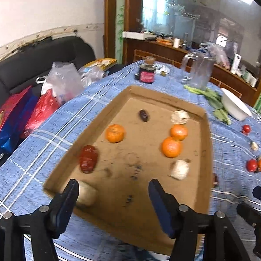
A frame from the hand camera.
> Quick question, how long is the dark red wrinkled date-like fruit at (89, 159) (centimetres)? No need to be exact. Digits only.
4
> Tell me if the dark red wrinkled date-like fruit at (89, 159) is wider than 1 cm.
yes
